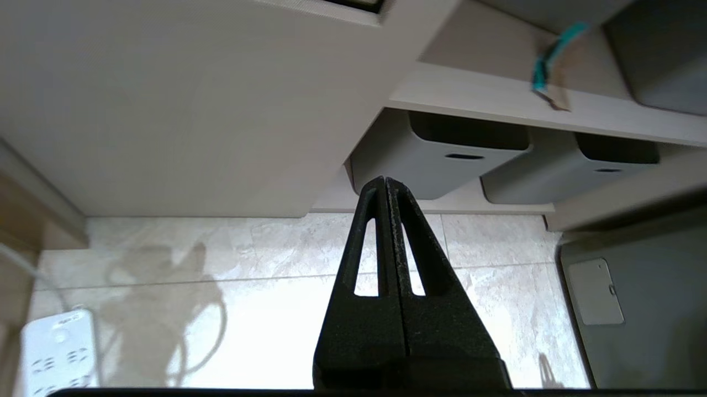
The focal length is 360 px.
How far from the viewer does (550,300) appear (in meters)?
0.986

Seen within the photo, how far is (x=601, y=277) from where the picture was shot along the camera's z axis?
2.958 feet

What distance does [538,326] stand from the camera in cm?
94.4

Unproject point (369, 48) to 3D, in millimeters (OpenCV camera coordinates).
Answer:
(16, -141, 326)

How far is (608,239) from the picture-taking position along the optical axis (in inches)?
35.40

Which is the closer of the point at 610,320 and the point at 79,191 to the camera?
the point at 79,191

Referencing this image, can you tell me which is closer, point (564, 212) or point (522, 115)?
point (522, 115)

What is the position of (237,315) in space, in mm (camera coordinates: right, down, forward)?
(-228, 224, 713)

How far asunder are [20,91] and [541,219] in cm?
115.6

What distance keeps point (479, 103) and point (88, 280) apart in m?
0.734

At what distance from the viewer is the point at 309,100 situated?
1.285ft

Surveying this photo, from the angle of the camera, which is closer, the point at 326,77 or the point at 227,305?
the point at 326,77

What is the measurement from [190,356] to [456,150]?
0.610 m

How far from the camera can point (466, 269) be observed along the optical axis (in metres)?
0.930

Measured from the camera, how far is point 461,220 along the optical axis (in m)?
0.972

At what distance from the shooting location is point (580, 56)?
1.992 ft

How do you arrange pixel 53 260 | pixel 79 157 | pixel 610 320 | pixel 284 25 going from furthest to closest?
1. pixel 610 320
2. pixel 53 260
3. pixel 79 157
4. pixel 284 25

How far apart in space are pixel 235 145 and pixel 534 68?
46.5 centimetres

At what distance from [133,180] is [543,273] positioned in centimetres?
101.4

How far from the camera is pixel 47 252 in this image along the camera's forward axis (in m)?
0.647

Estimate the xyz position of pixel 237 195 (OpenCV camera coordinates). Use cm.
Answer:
(-20.3, -1.4, 63.5)

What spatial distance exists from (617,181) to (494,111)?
1.939 feet

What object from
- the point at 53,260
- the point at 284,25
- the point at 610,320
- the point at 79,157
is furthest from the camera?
the point at 610,320
